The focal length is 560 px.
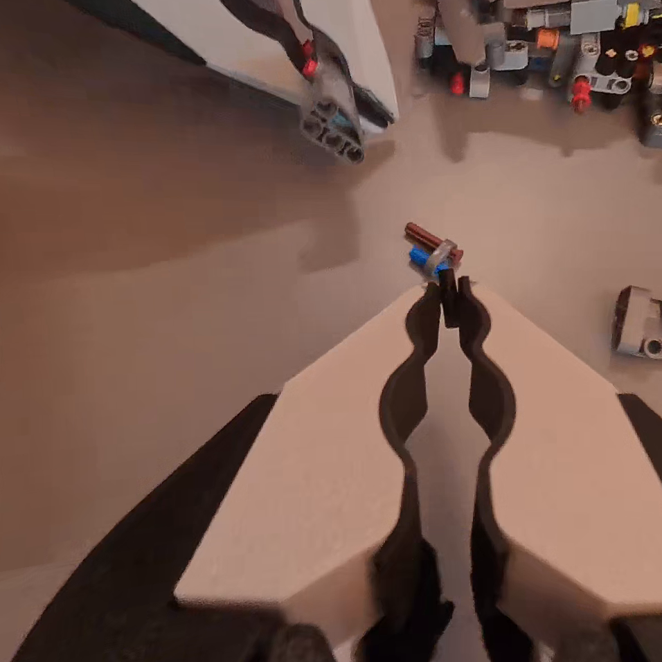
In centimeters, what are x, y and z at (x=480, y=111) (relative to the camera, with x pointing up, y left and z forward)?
(9.2, -6.5, 22.8)

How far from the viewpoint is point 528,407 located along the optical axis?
3.39 inches

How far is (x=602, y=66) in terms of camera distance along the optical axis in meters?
0.20

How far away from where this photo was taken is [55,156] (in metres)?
0.24

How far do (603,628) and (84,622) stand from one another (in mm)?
57

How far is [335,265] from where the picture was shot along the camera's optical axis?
0.685 feet

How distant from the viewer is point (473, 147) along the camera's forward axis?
0.22 m

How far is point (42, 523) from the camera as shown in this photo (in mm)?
188

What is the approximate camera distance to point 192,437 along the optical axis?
0.19m

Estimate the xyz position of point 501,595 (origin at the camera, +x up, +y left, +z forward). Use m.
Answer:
(-0.035, -0.023, 0.070)

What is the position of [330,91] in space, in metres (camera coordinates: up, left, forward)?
(0.073, -0.002, 0.175)

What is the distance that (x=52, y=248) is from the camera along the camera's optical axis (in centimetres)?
22.5

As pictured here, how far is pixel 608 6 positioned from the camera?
0.606 feet
